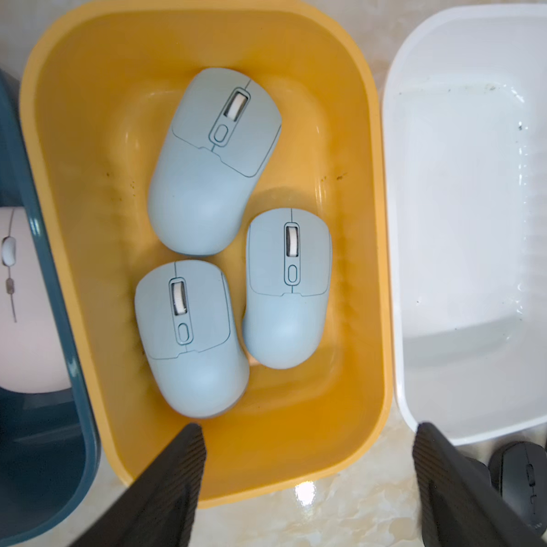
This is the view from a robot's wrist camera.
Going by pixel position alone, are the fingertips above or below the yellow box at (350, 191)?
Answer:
Below.
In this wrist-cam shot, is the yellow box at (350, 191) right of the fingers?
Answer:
Yes.
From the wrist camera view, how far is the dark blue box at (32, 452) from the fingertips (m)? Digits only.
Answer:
0.230
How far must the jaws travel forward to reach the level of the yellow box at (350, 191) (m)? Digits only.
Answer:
0.133
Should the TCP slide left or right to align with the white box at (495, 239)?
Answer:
right
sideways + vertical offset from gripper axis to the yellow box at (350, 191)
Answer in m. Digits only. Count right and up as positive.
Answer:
0.025, 0.041
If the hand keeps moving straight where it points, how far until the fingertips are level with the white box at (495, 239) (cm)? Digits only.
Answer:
17.7
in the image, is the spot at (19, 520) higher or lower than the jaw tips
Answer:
Lower.
